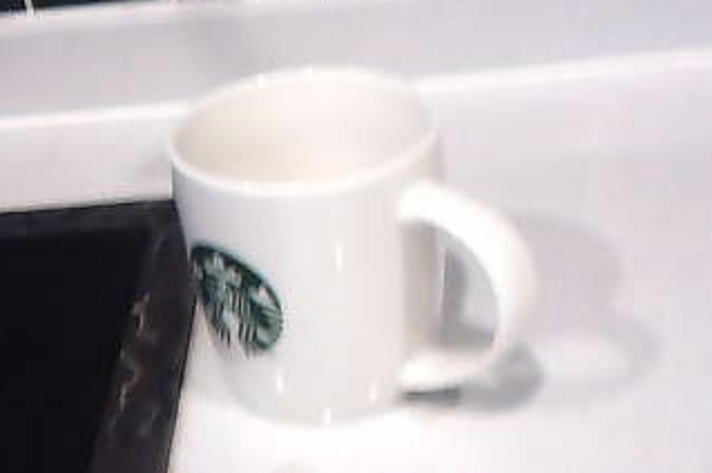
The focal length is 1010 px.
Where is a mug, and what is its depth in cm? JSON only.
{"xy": [311, 242], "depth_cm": 28.9}
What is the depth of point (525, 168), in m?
0.47
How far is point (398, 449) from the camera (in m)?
0.32
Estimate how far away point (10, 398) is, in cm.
49.5
